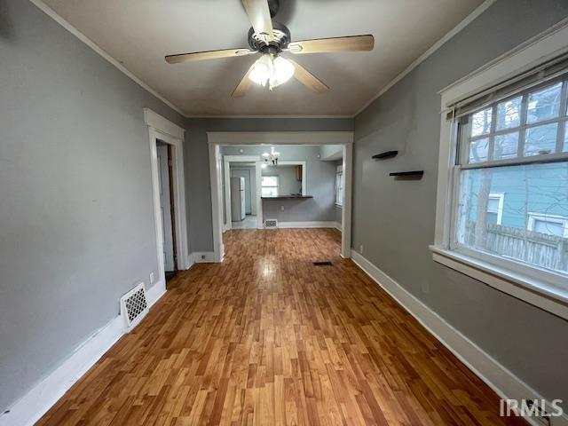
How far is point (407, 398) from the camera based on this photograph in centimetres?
142

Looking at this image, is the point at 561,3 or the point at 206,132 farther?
the point at 206,132

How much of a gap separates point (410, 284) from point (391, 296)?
0.40 metres

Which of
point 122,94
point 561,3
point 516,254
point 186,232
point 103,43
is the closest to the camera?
point 561,3

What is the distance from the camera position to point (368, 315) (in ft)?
7.69

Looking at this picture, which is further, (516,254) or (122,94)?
(122,94)

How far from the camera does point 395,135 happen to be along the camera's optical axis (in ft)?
8.62

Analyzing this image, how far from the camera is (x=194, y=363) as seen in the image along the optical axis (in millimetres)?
1732

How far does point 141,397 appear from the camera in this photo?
4.77ft

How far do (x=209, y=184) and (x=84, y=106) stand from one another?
7.36 ft

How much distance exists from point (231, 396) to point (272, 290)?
1511mm

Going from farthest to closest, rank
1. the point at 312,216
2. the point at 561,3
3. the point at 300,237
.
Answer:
the point at 312,216
the point at 300,237
the point at 561,3

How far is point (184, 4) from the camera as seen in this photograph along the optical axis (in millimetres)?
1457

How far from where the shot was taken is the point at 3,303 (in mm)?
1184

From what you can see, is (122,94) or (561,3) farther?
(122,94)

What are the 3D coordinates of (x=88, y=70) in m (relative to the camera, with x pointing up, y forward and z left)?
(1.10, 1.77, 1.51)

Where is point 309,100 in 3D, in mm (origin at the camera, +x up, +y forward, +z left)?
(1529, 3135, -344)

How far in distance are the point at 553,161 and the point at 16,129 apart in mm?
2872

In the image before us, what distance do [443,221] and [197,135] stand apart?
11.9 ft

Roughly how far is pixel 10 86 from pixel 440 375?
315 centimetres

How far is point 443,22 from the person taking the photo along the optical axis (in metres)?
1.64

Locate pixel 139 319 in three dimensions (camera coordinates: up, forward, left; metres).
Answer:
(-1.07, 2.29, 1.44)

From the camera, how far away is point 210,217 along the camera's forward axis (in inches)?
157
